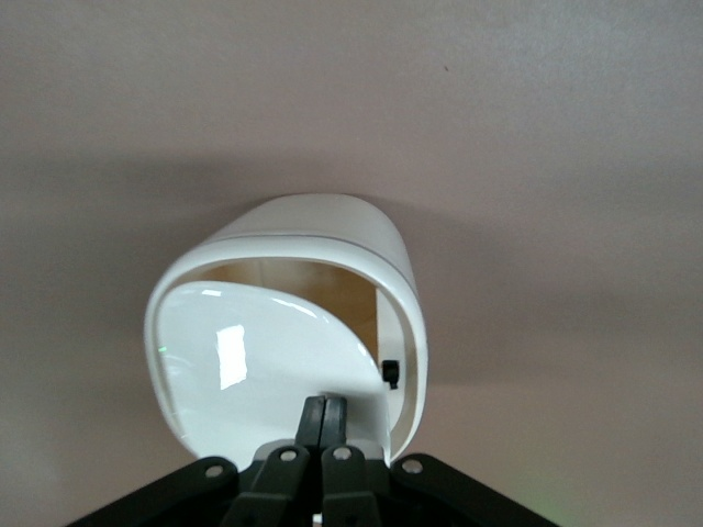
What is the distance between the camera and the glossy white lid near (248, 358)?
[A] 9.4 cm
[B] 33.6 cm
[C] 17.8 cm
[C]
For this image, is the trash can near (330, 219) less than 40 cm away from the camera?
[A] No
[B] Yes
[B]
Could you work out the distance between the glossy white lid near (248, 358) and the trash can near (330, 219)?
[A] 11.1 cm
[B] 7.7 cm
[B]
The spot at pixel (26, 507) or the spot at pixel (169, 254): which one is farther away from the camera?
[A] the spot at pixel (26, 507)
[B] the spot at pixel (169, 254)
[A]
